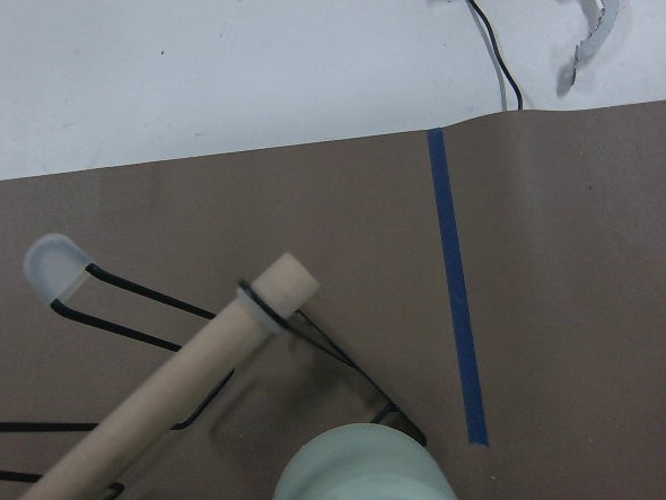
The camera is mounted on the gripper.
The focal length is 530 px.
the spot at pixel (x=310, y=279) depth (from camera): 140 millimetres.
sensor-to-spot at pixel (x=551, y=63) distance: 458 millimetres.
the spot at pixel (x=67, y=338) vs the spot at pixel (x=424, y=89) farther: The spot at pixel (x=424, y=89).
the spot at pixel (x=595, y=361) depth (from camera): 293 millimetres.
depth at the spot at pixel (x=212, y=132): 484 millimetres.
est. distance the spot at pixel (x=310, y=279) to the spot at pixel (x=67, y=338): 253 millimetres.
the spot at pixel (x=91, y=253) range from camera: 345 millimetres.
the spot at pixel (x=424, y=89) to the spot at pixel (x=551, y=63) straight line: 111 millimetres.
